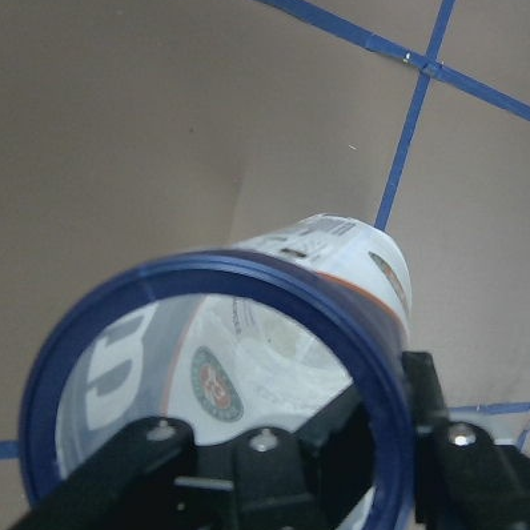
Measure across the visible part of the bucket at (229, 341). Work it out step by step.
True span ≈ 8.0 cm
Edge pixels: (50, 336), (407, 397)
Span in the image = sqrt((407 - 50)^2 + (397 - 336)^2) = 362 px
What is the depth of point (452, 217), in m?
0.427
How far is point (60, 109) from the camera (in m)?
0.256
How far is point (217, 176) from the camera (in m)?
0.308
